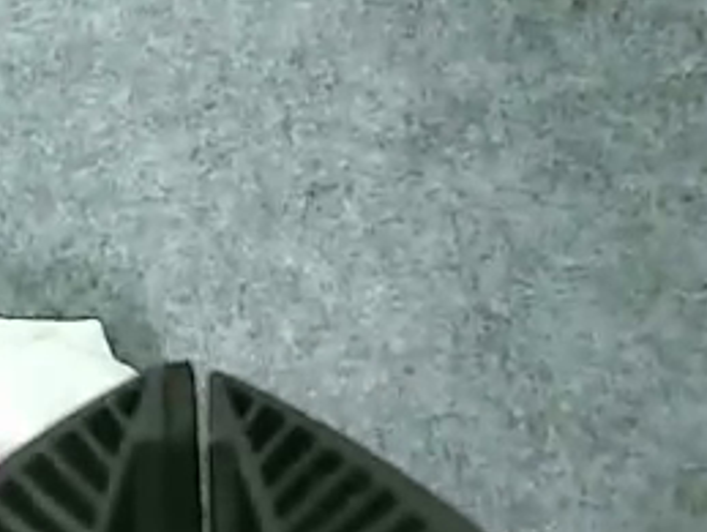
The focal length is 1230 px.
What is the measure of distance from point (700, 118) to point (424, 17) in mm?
71

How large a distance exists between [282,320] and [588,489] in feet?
0.269

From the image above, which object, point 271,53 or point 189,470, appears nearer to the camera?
point 189,470

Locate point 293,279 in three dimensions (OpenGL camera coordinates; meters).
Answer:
(-0.015, -0.003, -0.304)

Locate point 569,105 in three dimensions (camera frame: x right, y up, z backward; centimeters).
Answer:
(5.3, 4.0, -30.5)

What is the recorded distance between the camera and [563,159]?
30.4 centimetres

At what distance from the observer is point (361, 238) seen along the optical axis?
0.304m

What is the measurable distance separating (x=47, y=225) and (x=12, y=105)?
3.3 cm

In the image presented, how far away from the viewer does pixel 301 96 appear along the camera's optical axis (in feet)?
1.012

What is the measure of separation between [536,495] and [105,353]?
0.353 feet

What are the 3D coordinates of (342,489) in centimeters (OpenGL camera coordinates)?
(-0.1, -2.0, -11.1)

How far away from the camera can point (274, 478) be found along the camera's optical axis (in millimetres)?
115

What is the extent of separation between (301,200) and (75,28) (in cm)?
7.5

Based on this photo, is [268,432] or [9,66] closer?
[268,432]

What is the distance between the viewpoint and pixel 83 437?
0.119m

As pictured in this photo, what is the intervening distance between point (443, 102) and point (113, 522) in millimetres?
211

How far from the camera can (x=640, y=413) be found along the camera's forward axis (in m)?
0.297

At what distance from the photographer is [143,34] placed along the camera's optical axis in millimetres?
312

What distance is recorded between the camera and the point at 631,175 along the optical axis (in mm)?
303

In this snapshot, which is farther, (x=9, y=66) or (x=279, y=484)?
(x=9, y=66)

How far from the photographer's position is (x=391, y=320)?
302 mm
